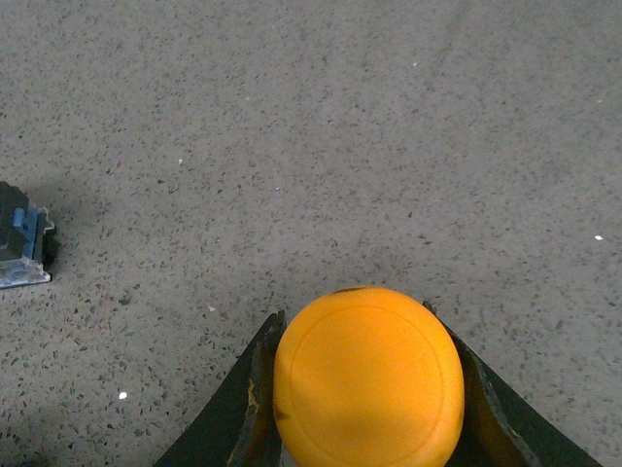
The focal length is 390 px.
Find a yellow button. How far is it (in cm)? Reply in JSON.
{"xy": [367, 378], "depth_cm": 7.2}
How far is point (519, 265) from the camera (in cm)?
20.3
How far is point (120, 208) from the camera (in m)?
0.195
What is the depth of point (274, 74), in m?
0.262
